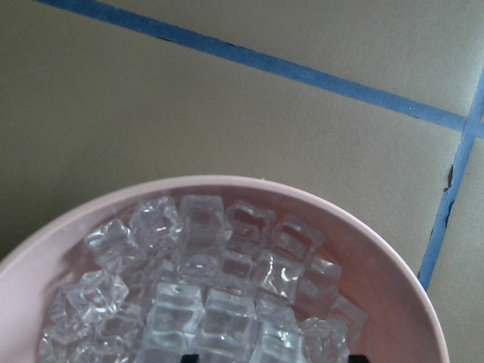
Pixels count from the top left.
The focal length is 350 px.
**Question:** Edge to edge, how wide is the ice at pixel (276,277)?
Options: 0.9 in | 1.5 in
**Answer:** 0.9 in

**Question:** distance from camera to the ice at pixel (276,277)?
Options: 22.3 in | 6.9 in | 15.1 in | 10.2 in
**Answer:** 6.9 in

